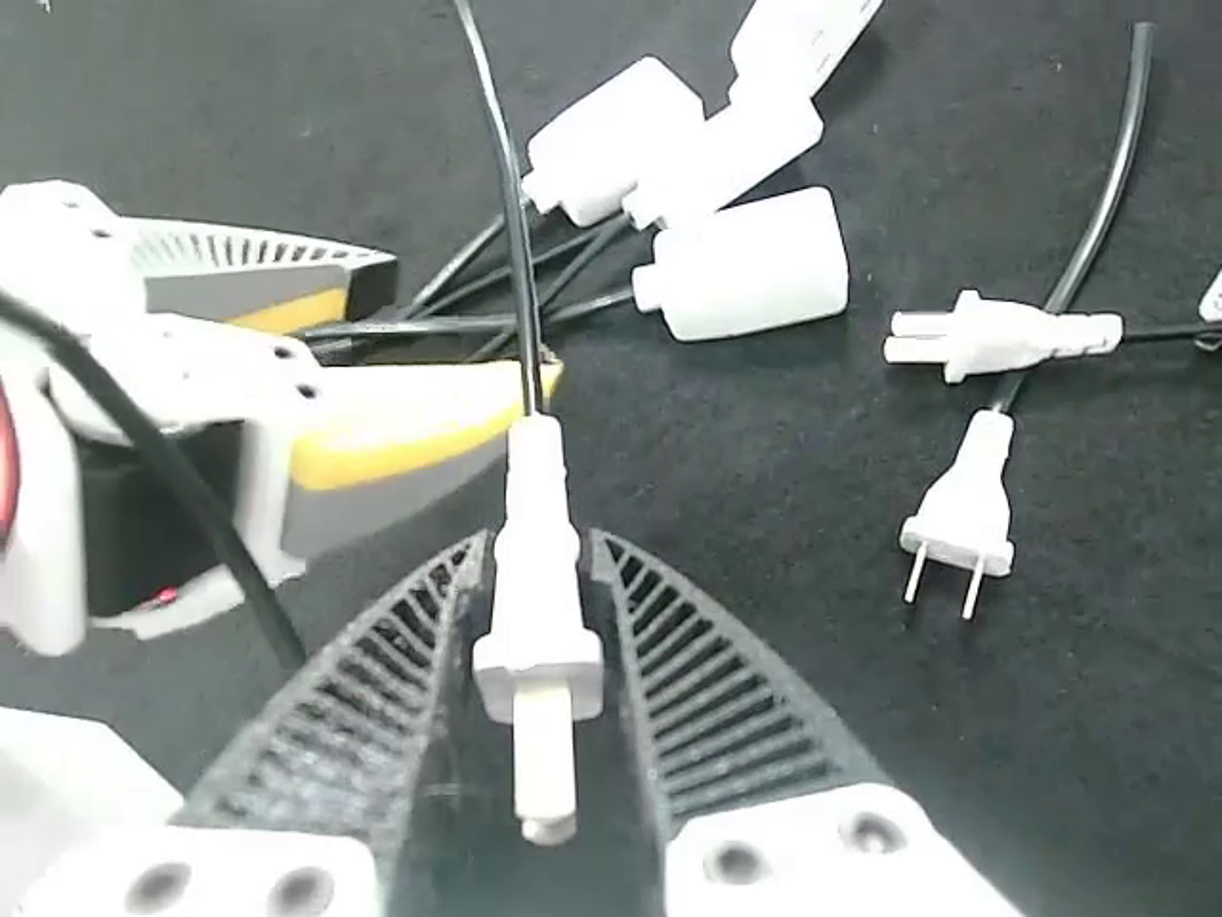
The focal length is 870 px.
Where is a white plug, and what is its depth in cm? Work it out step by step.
Location: (990, 335)
Edge pixels: (995, 300), (1009, 369)
Size in the image = √((1009 - 995)² + (369 - 300)²) = 70 px
True size ≈ 1.8 cm
Depth = focal length · true size / size in the image = 870 · 1.8 / 70 = 22.4 cm
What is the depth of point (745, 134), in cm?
24.5
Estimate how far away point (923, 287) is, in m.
0.236
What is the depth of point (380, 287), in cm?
20.4
